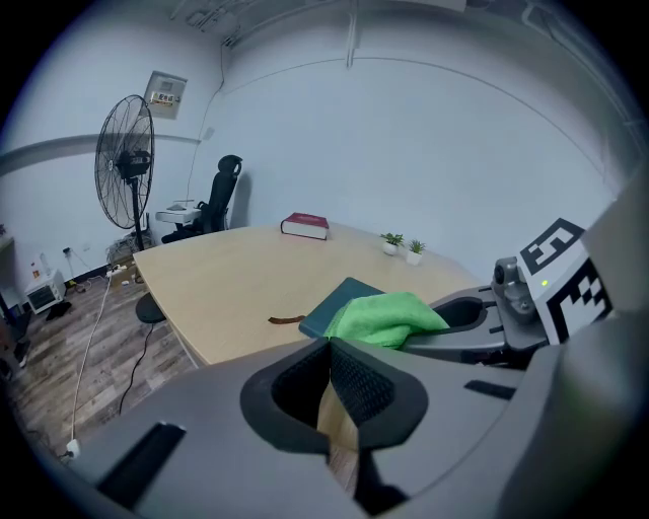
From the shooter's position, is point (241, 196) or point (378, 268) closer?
point (378, 268)

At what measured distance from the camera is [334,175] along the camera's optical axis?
40.35 inches

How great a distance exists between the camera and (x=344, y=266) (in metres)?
0.394

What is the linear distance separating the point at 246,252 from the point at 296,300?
0.206 meters

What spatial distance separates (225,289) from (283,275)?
110 mm

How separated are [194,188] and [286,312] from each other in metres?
2.332

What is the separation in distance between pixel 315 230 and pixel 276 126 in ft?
4.099

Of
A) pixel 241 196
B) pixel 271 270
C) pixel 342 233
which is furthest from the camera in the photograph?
pixel 241 196

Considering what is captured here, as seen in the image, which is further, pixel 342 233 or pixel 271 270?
pixel 342 233

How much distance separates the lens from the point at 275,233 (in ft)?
1.752

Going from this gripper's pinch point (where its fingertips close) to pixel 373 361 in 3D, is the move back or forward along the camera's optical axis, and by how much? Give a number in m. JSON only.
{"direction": "back", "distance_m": 0.038}

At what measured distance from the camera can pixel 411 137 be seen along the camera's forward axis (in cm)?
76.1

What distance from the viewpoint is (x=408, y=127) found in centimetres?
74.4

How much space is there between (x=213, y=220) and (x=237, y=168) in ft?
1.684

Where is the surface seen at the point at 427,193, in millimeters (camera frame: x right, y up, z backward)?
(634, 431, -833)

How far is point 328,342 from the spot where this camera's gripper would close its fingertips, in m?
0.013

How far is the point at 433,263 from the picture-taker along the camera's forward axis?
62.4cm

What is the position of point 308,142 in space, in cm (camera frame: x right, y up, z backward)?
(-14.8, 91.7, -101.3)

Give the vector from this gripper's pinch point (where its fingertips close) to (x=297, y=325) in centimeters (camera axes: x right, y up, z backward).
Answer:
(-4.7, -3.1, -7.8)

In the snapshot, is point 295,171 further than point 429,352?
Yes

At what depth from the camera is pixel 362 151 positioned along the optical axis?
2.964ft

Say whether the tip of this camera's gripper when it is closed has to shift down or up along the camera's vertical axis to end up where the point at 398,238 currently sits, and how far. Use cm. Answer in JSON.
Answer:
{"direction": "up", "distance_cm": 13.7}

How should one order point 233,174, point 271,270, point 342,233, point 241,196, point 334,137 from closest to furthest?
point 271,270 → point 342,233 → point 334,137 → point 233,174 → point 241,196

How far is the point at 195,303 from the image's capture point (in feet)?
0.564

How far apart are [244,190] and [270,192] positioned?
35.0 centimetres

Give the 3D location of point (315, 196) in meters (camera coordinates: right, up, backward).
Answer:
(-0.092, 0.494, -1.121)

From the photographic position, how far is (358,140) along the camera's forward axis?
88.8 centimetres
